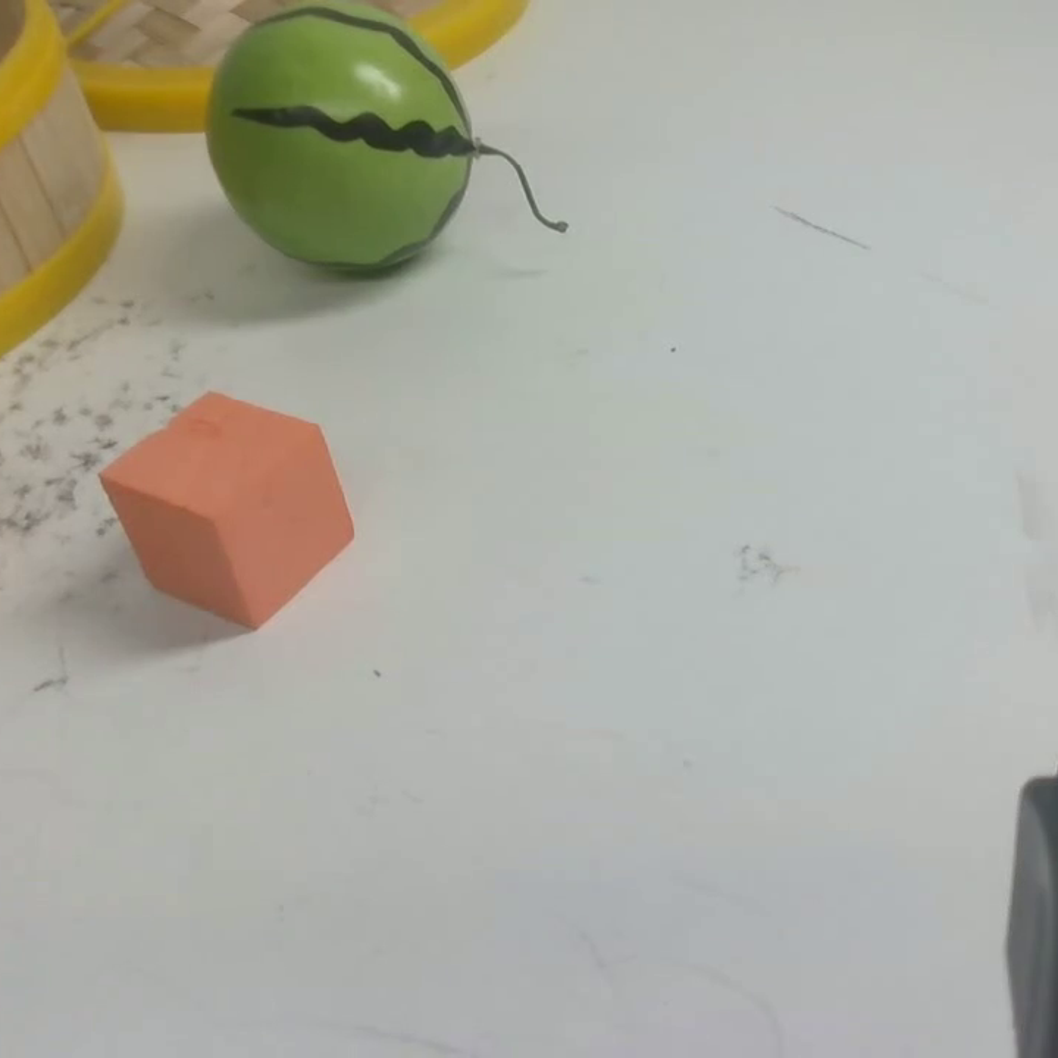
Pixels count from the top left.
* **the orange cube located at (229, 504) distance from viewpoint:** 29.1cm
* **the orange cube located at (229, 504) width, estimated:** 5.5cm
